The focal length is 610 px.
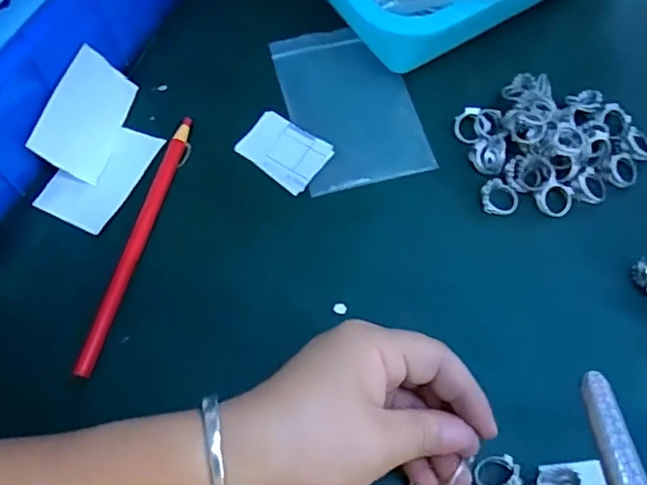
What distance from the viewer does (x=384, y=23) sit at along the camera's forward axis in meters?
0.339

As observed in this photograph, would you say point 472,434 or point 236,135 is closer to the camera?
point 472,434

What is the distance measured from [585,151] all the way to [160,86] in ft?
0.890

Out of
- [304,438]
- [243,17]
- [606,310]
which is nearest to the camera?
[304,438]

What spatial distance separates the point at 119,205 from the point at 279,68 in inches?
5.50

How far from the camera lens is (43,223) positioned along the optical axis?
0.358 metres

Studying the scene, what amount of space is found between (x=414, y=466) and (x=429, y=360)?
0.056 metres

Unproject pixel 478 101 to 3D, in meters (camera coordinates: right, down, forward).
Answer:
(0.101, -0.092, 0.398)

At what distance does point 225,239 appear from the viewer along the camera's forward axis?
365 mm

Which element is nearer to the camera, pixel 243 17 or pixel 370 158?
pixel 370 158

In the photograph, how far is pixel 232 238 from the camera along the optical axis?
0.366 m

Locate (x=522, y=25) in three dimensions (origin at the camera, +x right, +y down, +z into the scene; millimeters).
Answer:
(136, -148, 418)

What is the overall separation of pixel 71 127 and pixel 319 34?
0.174 meters

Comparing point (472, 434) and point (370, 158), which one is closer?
point (472, 434)

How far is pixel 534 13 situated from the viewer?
1.376ft

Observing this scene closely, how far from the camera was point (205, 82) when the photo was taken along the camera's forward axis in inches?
15.98

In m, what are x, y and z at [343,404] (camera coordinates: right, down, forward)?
(0.008, 0.063, 0.240)

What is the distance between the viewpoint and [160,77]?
407mm

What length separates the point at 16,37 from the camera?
0.317m

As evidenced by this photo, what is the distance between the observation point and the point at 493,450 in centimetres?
31.0

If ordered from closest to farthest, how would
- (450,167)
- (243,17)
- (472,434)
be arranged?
1. (472,434)
2. (450,167)
3. (243,17)

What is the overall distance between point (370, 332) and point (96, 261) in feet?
0.584

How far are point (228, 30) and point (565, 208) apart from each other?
9.83 inches
